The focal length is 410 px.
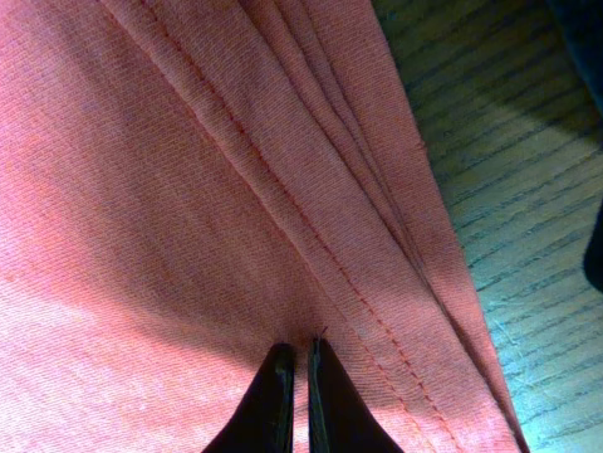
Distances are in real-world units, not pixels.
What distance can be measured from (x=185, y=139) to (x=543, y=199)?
73 mm

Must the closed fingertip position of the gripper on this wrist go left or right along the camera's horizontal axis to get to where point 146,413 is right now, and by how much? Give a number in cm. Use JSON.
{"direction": "left", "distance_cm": 3.9}

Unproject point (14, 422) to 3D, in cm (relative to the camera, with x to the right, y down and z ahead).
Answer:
(-7.7, 5.2, 10.7)

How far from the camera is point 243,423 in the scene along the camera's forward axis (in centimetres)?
6.0

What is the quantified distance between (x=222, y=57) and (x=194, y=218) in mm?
32

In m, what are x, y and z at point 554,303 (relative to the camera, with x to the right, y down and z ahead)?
(0.056, 0.017, 0.089)

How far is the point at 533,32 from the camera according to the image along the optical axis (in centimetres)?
7.2

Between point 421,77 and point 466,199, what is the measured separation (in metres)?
0.026

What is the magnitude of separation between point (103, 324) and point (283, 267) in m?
0.045

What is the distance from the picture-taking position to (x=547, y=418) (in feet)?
0.328

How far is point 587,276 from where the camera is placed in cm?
5.4

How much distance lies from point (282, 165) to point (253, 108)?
1.2 cm

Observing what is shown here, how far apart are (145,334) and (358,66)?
75 mm

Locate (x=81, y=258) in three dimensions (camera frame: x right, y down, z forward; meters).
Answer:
(-0.049, 0.007, 0.090)

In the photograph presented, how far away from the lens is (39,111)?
0.261ft

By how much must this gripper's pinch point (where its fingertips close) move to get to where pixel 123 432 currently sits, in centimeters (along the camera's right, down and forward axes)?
(-4.6, 2.0, 1.2)

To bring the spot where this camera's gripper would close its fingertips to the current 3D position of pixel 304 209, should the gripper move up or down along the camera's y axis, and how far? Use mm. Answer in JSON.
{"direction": "up", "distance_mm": 38}

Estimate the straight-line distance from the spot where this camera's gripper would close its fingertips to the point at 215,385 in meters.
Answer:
0.021

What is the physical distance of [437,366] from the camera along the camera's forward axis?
93 mm

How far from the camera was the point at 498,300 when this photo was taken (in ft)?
0.294

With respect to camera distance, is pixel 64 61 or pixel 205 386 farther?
pixel 205 386

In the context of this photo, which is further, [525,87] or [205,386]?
[205,386]

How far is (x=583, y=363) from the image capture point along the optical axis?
94 mm

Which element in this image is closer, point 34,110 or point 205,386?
point 34,110

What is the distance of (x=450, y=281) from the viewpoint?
0.291ft
